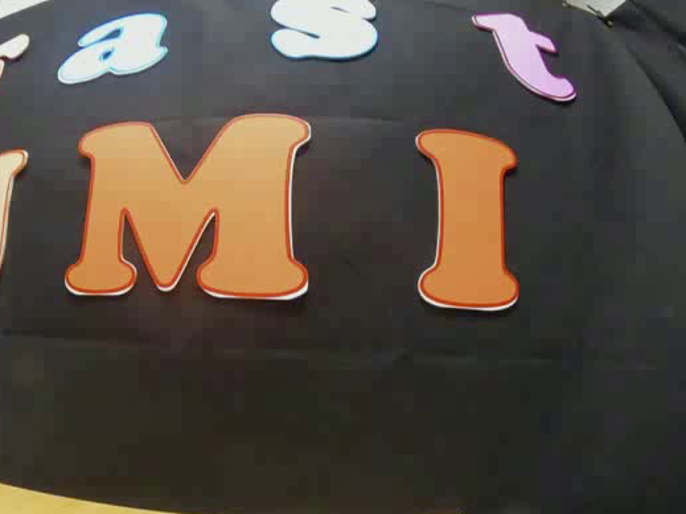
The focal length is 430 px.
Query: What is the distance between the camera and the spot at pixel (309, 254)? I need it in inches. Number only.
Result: 21.9
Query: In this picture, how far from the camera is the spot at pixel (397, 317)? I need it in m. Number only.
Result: 0.554
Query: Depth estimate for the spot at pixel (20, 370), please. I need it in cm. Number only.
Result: 51.9
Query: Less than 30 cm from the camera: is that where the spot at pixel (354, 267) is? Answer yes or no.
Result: No
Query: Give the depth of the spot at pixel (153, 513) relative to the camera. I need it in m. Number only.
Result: 0.506
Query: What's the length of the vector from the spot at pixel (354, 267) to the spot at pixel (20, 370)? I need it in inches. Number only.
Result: 22.2
